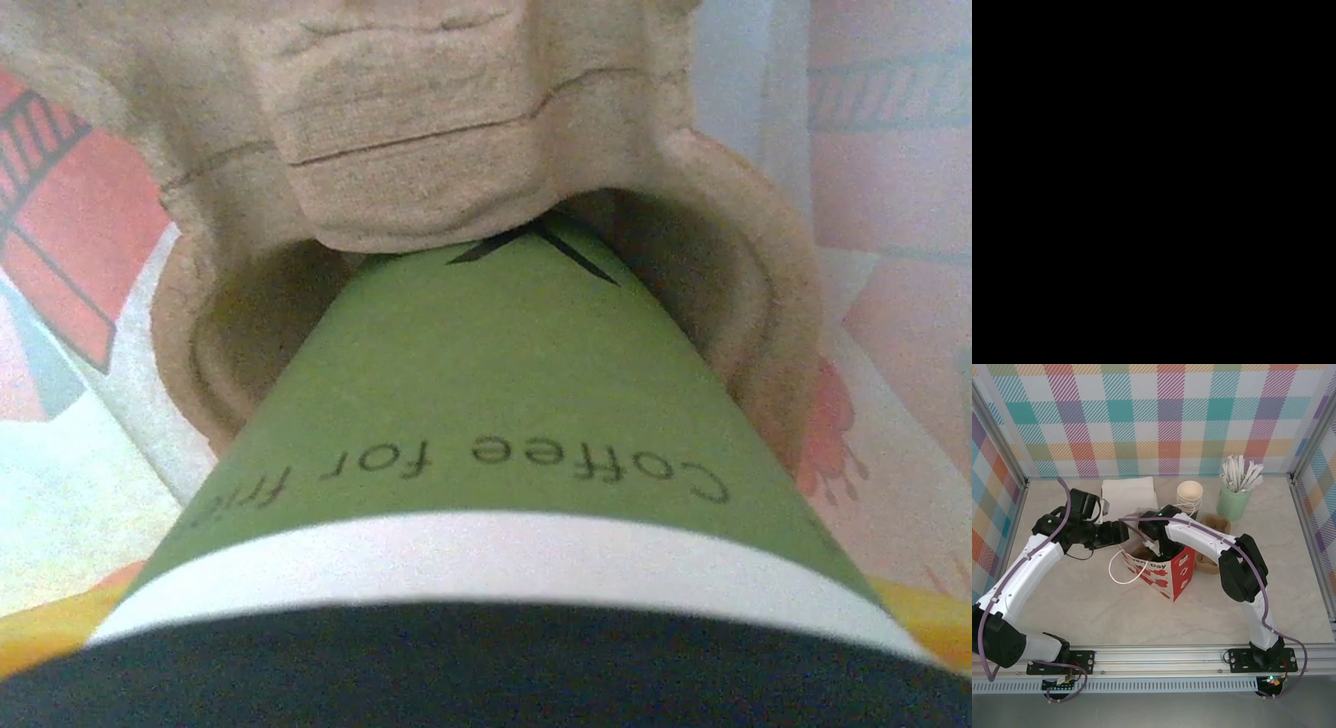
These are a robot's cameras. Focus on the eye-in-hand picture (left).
Input: Closer to the TCP: the pulp carrier at <411, 91> or the takeout coffee at <501, 411>?
Output: takeout coffee
